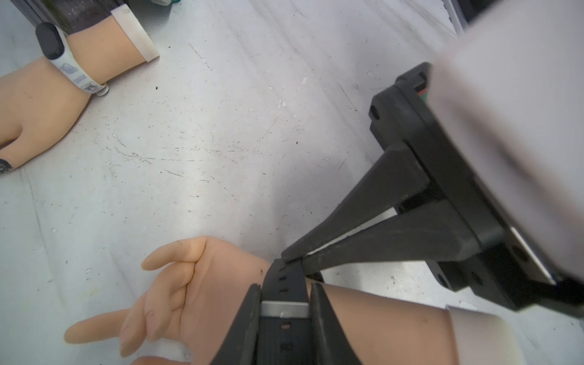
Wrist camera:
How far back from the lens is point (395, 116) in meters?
0.091
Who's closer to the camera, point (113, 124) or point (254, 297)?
point (254, 297)
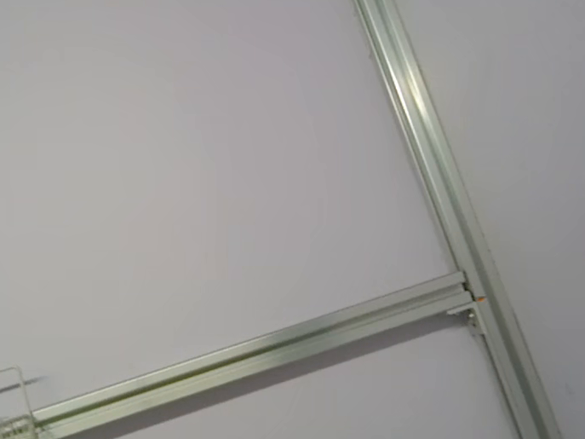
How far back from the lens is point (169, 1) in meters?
0.622
